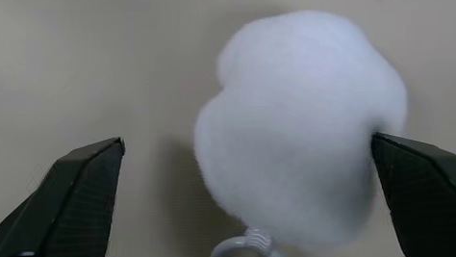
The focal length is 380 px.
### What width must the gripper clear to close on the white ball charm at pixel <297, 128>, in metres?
roughly 0.041 metres

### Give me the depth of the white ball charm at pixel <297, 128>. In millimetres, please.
Looks like 92 millimetres.

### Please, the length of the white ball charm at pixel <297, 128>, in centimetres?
About 6.1 centimetres, I think.

